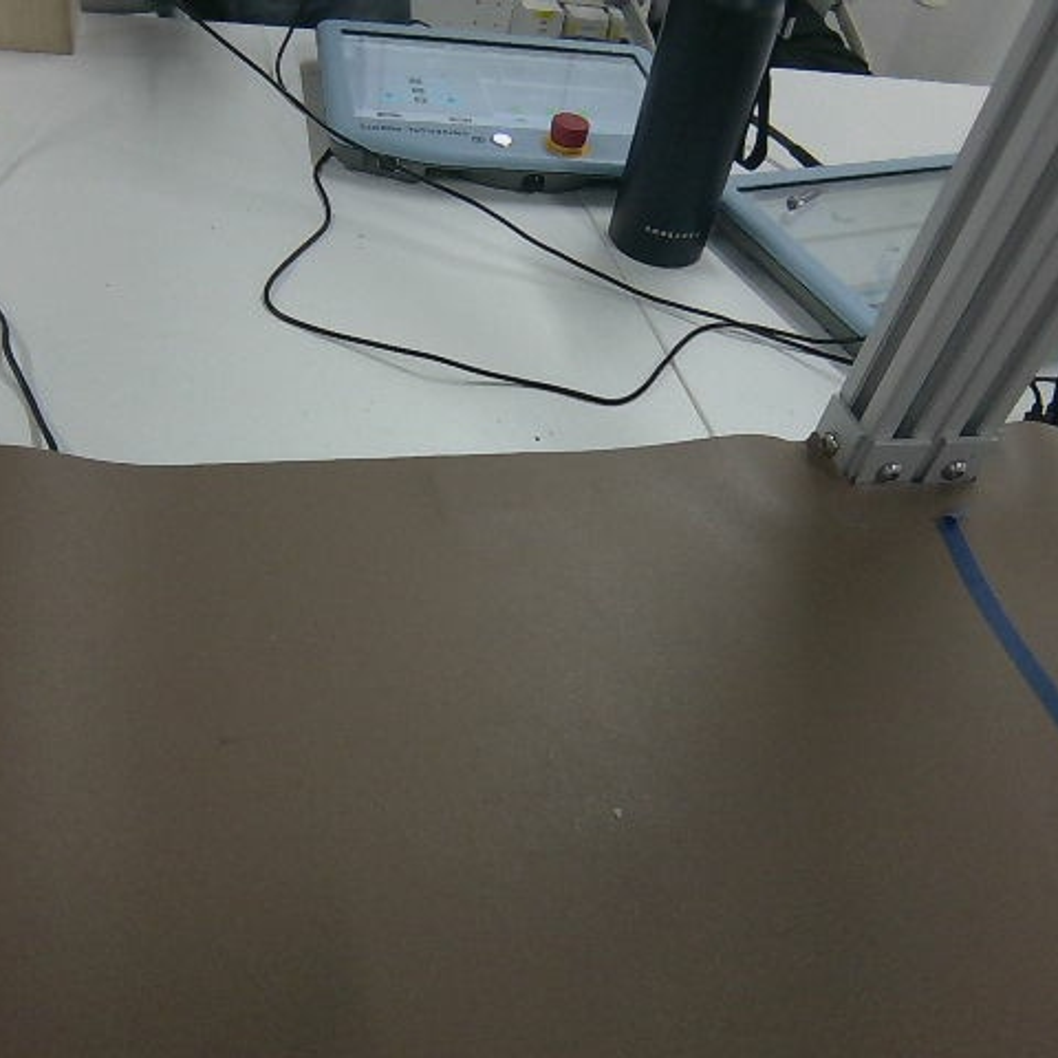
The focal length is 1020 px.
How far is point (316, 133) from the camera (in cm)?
78.8
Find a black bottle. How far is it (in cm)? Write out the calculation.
Pixel: (686, 122)
Endpoints: (640, 113), (742, 140)
Size in pixels = √((742 - 640)² + (140 - 113)²) = 106 px
Real size ≈ 7.0 cm
Distance from the camera = focal length · real size / size in pixels = 1020 · 7.0 / 106 = 67.4 cm
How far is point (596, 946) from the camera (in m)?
0.271
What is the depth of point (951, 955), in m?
0.286
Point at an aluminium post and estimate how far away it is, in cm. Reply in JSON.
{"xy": [995, 243], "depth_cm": 34.3}
